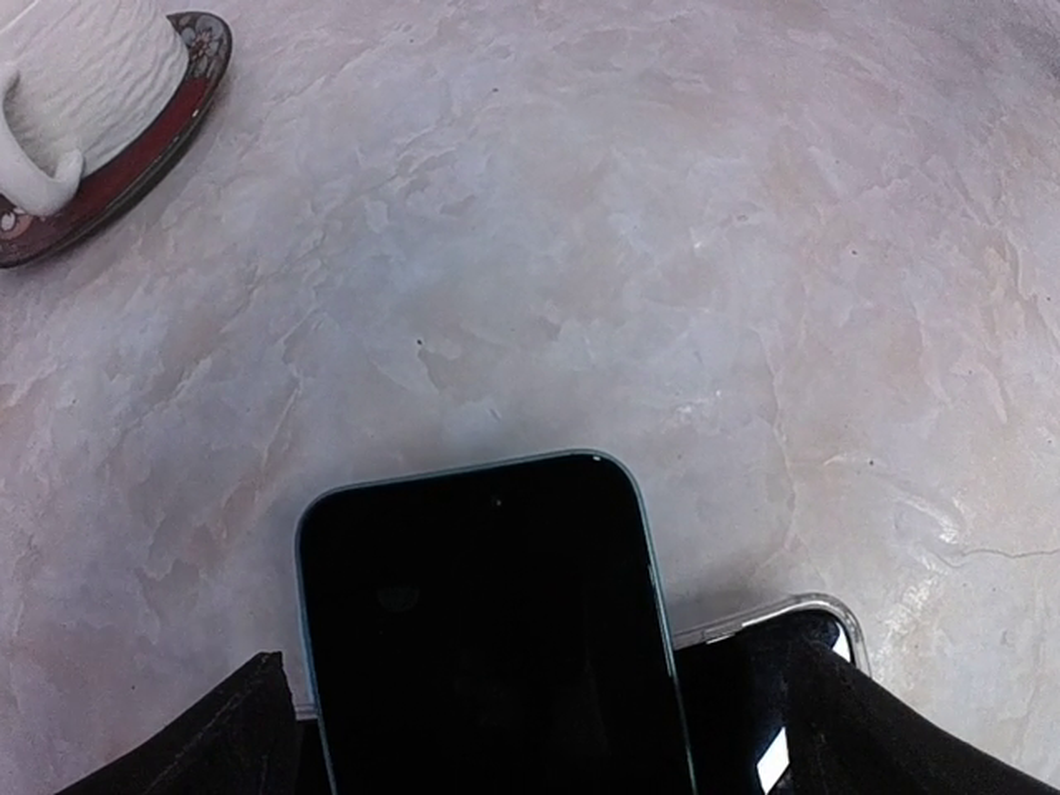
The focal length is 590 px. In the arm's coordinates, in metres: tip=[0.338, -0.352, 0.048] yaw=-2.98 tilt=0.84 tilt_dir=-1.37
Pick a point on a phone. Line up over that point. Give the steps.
Phone: at (487, 638)
Spot straight below the gripper: (541, 682)
Offset right in the image ≈ -0.010 m
Offset up in the image ≈ 0.009 m
Image right, in the arm's axes = (cos(yaw), sin(yaw)) = (cos(-2.98), sin(-2.98)) = (-0.987, -0.161)
Image up, in the arm's axes = (-sin(yaw), cos(yaw)) = (0.161, -0.987)
Move = offset right · image right + offset up · image up = -0.010 · (-0.987, -0.161) + 0.009 · (0.161, -0.987) = (0.011, -0.007) m
Target = tip + move = (0.338, -0.352) + (0.011, -0.007) = (0.349, -0.359) m
Distance to move = √(0.011² + (-0.007)²) = 0.013 m
Lined up before moving (within 0.02 m)? 0.013 < 0.02, so yes
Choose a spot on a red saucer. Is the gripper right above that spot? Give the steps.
Red saucer: at (178, 120)
Spot straight below the gripper: (541, 682)
Offset right in the image ≈ -0.143 m
Offset up in the image ≈ 0.192 m
Image right, in the arm's axes = (cos(yaw), sin(yaw)) = (cos(-2.98), sin(-2.98)) = (-0.987, -0.161)
Image up, in the arm's axes = (-sin(yaw), cos(yaw)) = (0.161, -0.987)
Move = offset right · image right + offset up · image up = -0.143 · (-0.987, -0.161) + 0.192 · (0.161, -0.987) = (0.172, -0.166) m
Target = tip + move = (0.338, -0.352) + (0.172, -0.166) = (0.510, -0.518) m
Distance to move = √(0.172² + (-0.166)²) = 0.239 m
Lined up (within 0.02 m)? 0.239 ≥ 0.02, so no
